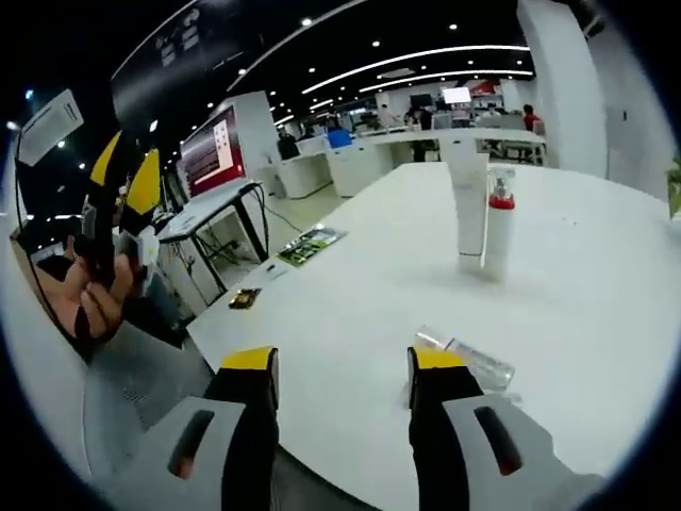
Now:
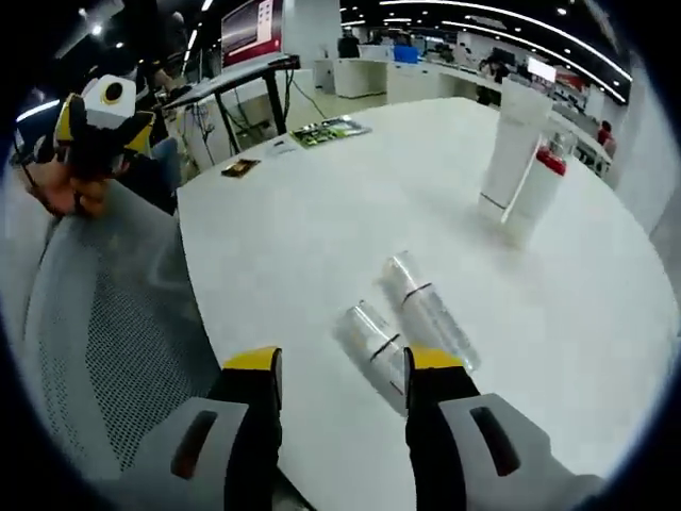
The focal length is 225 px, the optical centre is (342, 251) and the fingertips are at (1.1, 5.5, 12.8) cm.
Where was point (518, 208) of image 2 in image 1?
[490, 249]
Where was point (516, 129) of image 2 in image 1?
[467, 191]
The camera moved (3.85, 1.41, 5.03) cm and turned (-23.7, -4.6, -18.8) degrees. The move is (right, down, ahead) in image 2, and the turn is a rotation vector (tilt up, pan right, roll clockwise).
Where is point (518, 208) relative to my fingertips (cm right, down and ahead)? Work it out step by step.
Match in image 1: (490, 249)
Lens distortion: too large to triangulate
Estimated depth ≈ 19.5 cm
Right of the camera ≈ 20.0 cm
Down from the camera ≈ -4.9 cm
From the fingertips = (right, down, depth) - fingertips = (20.0, -4.9, 19.5) - (1.1, 5.5, 12.8) = (18.9, -10.4, 6.7) cm
If I closed now, would that point be between the fingertips? no
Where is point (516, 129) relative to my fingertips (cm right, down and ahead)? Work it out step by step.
Match in image 1: (467, 191)
Lens distortion: too large to triangulate
Estimated depth ≈ 15.7 cm
Right of the camera ≈ 18.3 cm
Down from the camera ≈ -12.8 cm
From the fingertips = (right, down, depth) - fingertips = (18.3, -12.8, 15.7) - (1.1, 5.5, 12.8) = (17.2, -18.3, 2.9) cm
If I closed now, would that point be between the fingertips? no
